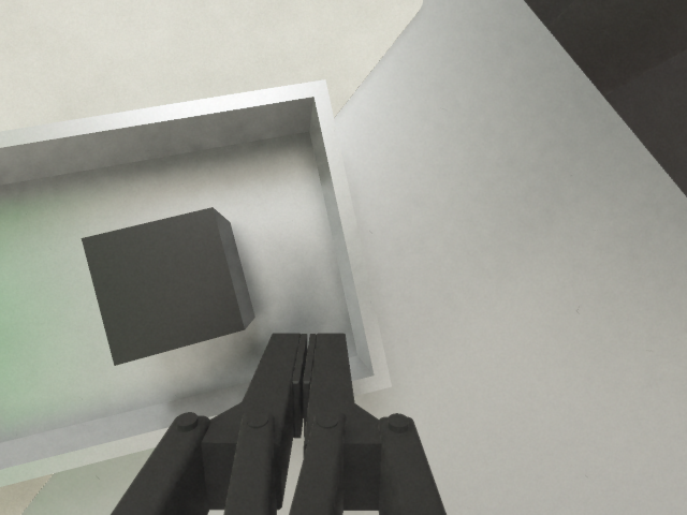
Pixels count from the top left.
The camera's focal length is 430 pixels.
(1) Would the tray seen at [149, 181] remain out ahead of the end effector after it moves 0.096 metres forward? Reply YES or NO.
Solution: NO
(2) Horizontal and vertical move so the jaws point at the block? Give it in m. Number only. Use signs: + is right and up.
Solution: (-0.048, 0.020)
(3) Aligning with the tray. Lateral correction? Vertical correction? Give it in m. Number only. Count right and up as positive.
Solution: (-0.073, 0.047)
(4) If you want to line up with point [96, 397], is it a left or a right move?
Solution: left
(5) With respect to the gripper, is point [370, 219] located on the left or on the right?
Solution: right
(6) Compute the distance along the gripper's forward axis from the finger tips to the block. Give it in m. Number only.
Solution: 0.014
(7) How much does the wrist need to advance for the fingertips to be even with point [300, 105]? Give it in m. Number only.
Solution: 0.052
